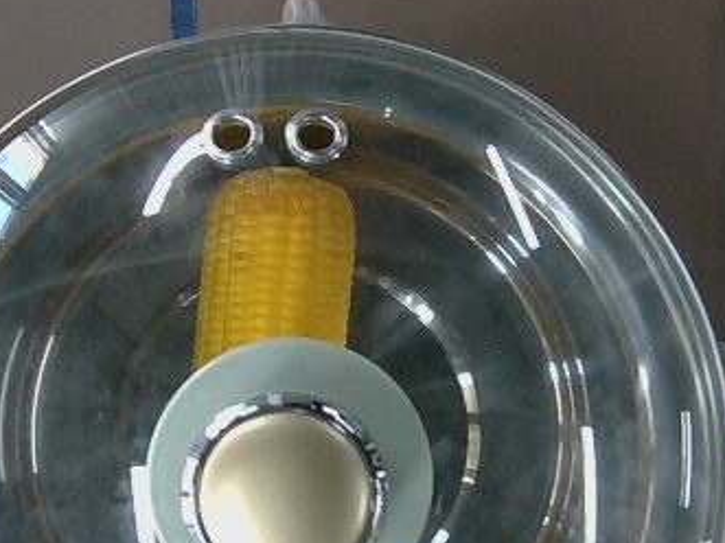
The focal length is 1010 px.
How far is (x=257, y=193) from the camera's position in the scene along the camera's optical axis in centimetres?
31.1

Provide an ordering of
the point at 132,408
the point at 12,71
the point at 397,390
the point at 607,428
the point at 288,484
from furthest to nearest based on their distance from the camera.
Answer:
1. the point at 12,71
2. the point at 132,408
3. the point at 607,428
4. the point at 397,390
5. the point at 288,484

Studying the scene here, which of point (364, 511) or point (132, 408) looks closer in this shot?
point (364, 511)

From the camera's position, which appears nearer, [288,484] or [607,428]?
[288,484]

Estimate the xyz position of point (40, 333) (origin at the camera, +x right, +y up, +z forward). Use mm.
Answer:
(-98, -19, 305)

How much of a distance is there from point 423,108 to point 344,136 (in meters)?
0.02

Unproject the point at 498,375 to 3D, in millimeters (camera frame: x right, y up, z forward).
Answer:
(46, -36, 346)

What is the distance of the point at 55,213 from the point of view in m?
0.28

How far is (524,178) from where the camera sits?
0.928 ft

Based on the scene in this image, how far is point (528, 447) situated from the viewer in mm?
341

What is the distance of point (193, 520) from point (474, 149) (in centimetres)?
13.1

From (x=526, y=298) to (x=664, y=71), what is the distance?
0.14 metres

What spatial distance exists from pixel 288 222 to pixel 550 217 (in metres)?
0.08

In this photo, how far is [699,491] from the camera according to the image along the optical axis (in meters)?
0.28

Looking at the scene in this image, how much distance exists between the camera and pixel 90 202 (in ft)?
0.94

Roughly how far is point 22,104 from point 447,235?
18.4cm

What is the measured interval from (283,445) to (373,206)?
0.14 metres

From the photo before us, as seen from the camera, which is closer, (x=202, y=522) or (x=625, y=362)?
(x=202, y=522)

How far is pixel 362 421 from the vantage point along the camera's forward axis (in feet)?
0.73

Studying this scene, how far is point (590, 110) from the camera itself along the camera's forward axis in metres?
0.41

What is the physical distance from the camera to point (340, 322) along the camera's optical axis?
314 mm

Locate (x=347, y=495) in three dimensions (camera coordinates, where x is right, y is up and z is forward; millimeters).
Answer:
(-3, -46, 206)

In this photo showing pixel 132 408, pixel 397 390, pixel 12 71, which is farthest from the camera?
pixel 12 71
